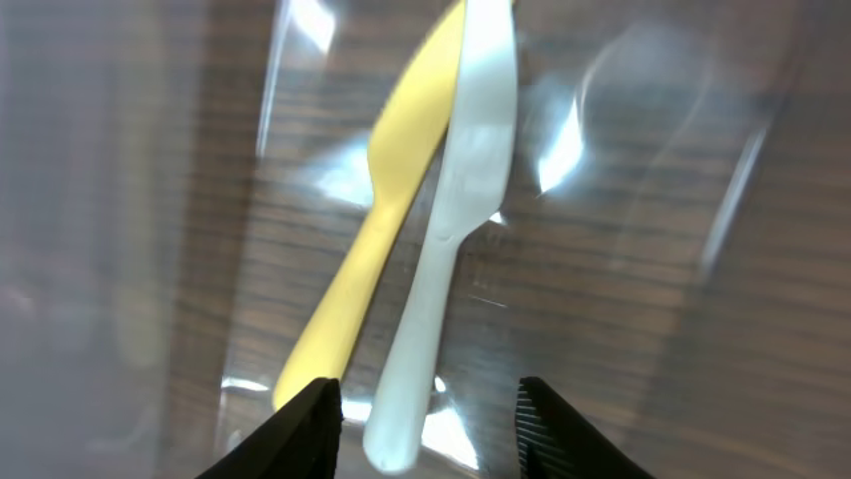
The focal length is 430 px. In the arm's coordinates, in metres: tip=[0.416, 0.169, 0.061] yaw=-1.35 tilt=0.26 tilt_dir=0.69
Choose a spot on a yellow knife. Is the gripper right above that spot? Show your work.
Yellow knife: pixel (412, 121)
Where the gripper would land: (442, 303)
Error right in the picture ≈ -0.010 m
Error up in the picture ≈ 0.063 m
Picture right, in the arm's axes = (cos(yaw), sin(yaw)) = (cos(-1.35), sin(-1.35)) = (0.219, -0.976)
Picture up, in the arm's axes = (-sin(yaw), cos(yaw)) = (0.976, 0.219)
Move = error right * picture right + error up * picture up = -0.010 * (0.219, -0.976) + 0.063 * (0.976, 0.219) = (0.059, 0.024) m
New position = tip + move = (0.416, 0.169) + (0.059, 0.024) = (0.475, 0.193) m
Length of the move = sqrt(0.059^2 + 0.024^2) = 0.064 m
Lined up (within 0.02 m)? 0.064 >= 0.02, so no
